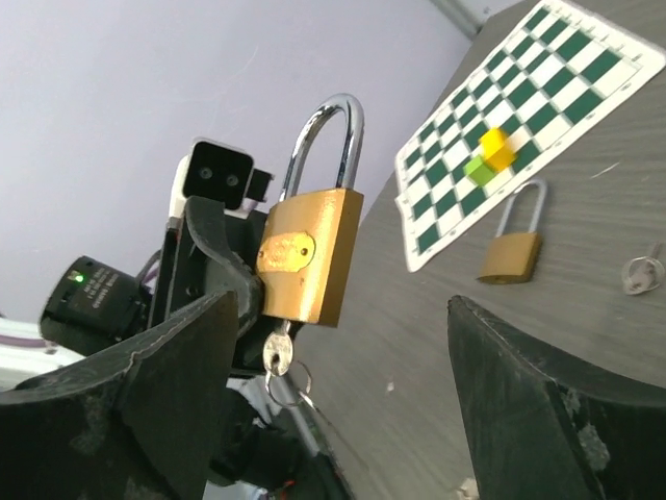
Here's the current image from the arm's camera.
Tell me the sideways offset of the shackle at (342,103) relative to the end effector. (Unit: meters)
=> Roughly 0.001 meters right for the shackle at (342,103).
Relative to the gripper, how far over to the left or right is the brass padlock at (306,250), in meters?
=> About 0.012 meters left, I think.
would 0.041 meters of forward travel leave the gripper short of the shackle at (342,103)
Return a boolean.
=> True
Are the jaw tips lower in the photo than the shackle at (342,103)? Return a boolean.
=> True.
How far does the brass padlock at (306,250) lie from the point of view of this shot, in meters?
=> I'd estimate 0.166 meters.
